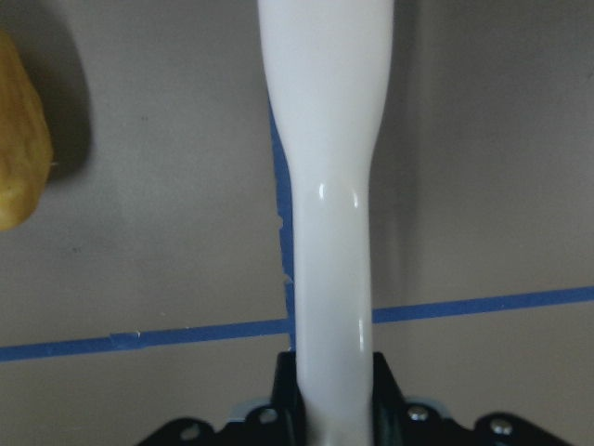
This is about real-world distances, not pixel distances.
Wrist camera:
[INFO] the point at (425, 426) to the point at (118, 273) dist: 17.5 centimetres
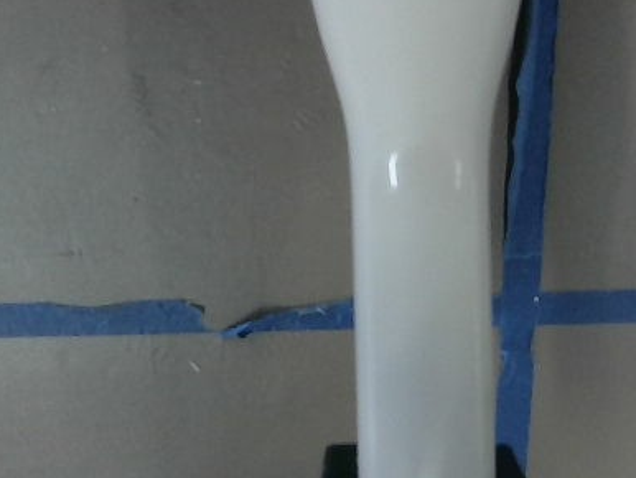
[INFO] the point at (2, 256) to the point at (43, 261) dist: 1.0 centimetres
